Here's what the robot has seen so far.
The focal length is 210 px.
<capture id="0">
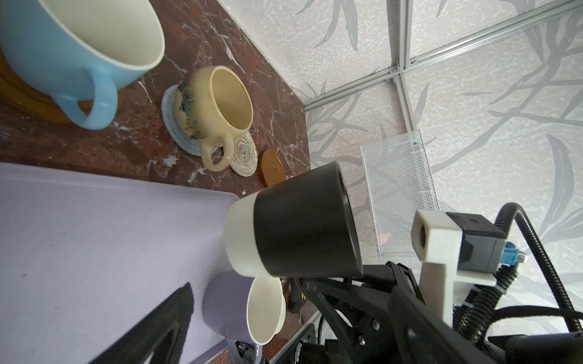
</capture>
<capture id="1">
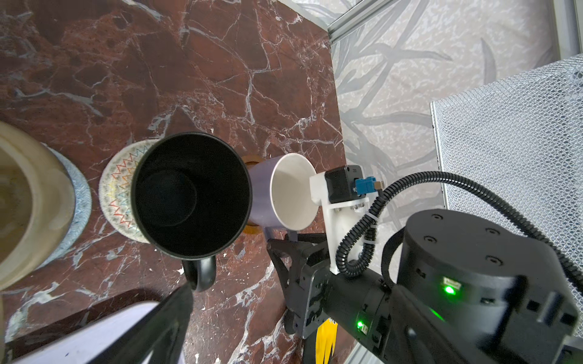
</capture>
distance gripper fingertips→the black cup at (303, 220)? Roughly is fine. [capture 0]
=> 5 centimeters.
